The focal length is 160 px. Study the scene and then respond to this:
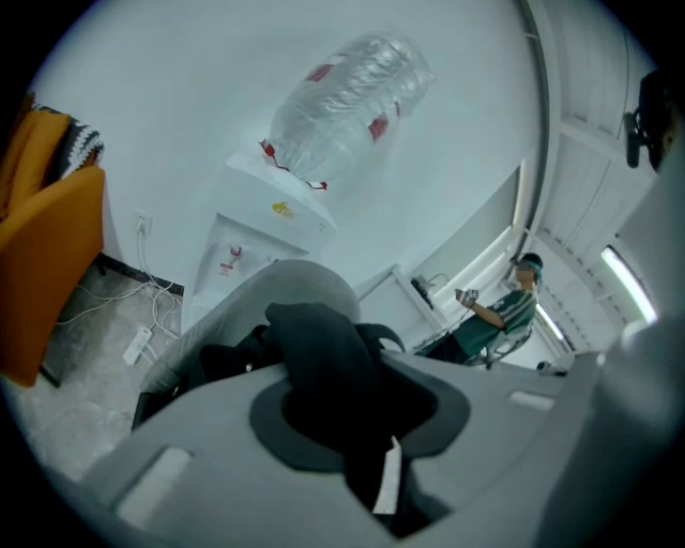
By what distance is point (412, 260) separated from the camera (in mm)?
1229

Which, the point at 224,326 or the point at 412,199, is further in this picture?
the point at 412,199

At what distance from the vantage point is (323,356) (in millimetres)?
86

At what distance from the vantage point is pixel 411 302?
1.053m

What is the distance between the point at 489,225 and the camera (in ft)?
5.396

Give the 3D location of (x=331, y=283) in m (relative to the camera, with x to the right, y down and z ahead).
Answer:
(-0.037, 0.024, 0.362)

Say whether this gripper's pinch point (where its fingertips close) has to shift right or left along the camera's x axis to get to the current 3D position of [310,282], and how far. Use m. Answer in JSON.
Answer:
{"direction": "left", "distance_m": 0.086}

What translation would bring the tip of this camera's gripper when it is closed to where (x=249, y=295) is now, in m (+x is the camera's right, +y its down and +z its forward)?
(-0.189, -0.010, 0.161)

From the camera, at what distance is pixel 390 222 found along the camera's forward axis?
0.846m

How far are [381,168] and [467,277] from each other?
3043 millimetres

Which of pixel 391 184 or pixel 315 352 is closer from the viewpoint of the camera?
pixel 315 352

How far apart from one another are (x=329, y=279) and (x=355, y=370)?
0.282 meters

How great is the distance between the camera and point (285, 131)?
0.276 metres

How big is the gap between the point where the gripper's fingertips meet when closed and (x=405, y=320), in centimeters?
105.6

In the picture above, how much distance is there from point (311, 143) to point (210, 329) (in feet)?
1.391

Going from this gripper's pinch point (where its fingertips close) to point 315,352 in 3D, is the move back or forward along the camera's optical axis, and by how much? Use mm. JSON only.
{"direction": "back", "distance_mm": 23}

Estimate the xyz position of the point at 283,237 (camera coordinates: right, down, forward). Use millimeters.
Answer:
(-154, -85, 364)

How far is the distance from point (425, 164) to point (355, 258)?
628 millimetres

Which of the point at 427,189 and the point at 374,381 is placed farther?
the point at 427,189

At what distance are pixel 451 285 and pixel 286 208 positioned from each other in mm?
3079

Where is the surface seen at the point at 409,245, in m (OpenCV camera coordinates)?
(0.427, -0.188, 1.070)

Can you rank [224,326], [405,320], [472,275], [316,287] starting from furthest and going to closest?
[472,275]
[405,320]
[316,287]
[224,326]

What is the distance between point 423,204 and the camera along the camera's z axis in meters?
0.847

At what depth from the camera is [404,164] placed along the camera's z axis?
0.629 meters

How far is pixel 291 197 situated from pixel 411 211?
2.457 feet

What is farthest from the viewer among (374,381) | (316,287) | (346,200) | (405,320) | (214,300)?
(405,320)

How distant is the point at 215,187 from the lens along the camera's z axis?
0.232 m
